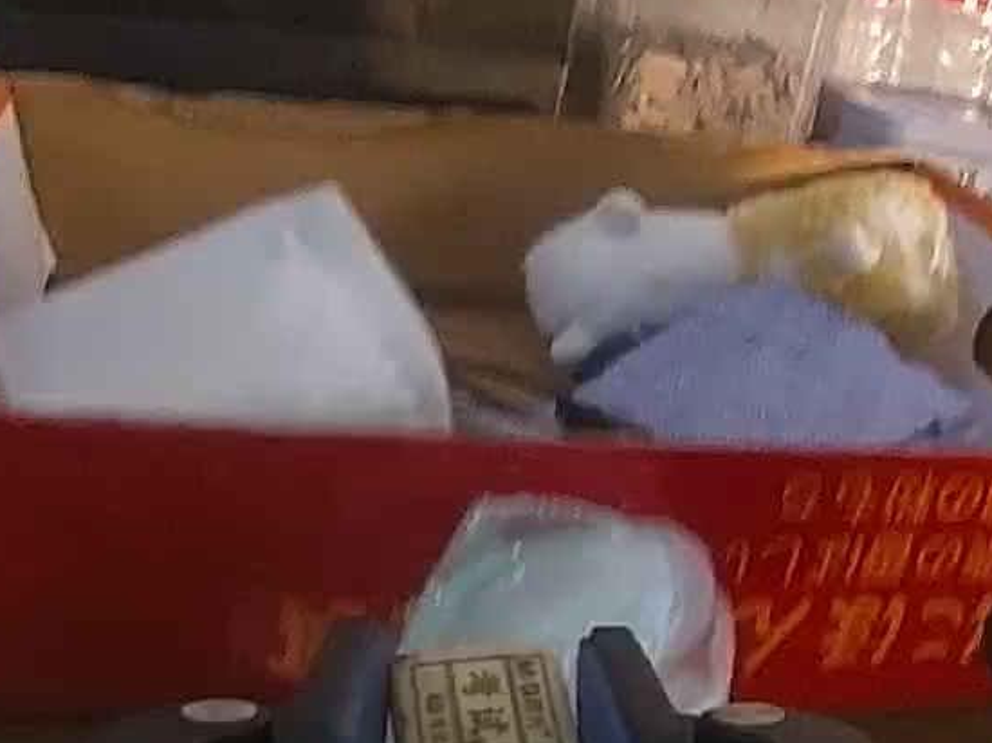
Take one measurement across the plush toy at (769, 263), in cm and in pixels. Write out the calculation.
Real span ~ 13.1 cm
Opposite edges: (527, 280), (952, 252)
Apparent span = sqrt((952 - 527)**2 + (280 - 252)**2) = 426 px
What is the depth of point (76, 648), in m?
0.239
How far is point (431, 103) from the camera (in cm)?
59.1
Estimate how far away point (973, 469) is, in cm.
25.5
